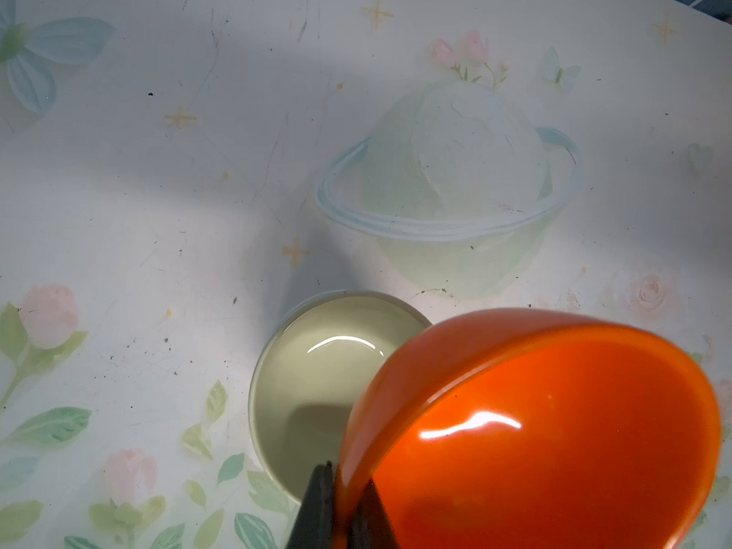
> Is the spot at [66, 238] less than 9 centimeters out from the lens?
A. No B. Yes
A. No
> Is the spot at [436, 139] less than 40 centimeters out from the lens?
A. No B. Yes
B. Yes
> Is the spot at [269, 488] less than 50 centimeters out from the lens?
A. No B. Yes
B. Yes
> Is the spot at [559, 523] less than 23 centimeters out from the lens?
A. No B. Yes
B. Yes
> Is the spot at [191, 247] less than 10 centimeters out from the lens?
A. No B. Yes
A. No
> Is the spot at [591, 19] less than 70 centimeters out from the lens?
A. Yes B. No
A. Yes
